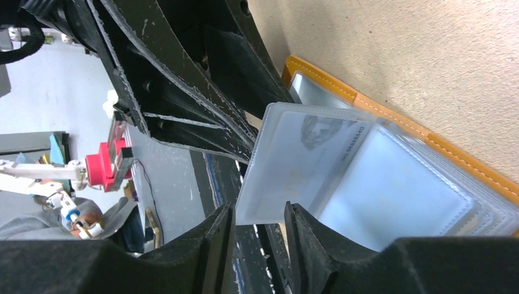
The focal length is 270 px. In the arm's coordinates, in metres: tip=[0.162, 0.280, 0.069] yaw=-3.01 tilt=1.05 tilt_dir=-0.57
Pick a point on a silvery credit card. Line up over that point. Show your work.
Silvery credit card: pixel (319, 131)
Spot straight below the gripper: (269, 195)
Error right in the picture ≈ 0.020 m
Error up in the picture ≈ 0.038 m
Picture right, in the arm's axes = (cos(yaw), sin(yaw)) = (cos(-3.01), sin(-3.01)) = (-0.991, -0.131)
Picture up, in the arm's axes = (-sin(yaw), cos(yaw)) = (0.131, -0.991)
Move = error right × picture right + error up × picture up = 0.020 × (-0.991, -0.131) + 0.038 × (0.131, -0.991) = (-0.015, -0.040) m
New position = tip + move = (0.162, 0.280) + (-0.015, -0.040) = (0.147, 0.240) m
Length of the move = √((-0.015)² + (-0.040)²) = 0.043 m
Lined up before moving (within 0.02 m)? 0.043 ≥ 0.02, so no
